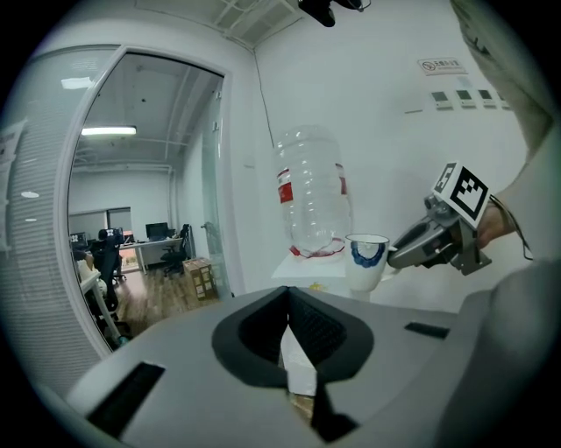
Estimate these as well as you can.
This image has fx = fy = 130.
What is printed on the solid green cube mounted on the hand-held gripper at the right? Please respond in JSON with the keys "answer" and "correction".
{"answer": "A black-and-white square marker pattern", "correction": "The cube is white with black markings, not solid green."}
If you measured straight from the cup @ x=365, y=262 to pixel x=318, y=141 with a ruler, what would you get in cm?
35.9
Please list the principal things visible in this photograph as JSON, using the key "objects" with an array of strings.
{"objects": ["large clear water bottle", "white cup with a blue pattern", "hand-held gripper with a marker cube", "person's hand", "glass door", "computer monitor", "desk", "office chair", "cardboard box", "ceiling light", "wall sign", "wall switches"]}
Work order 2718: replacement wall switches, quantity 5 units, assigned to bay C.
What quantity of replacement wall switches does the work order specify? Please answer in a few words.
5 units
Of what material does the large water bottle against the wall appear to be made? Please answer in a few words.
Clear plastic
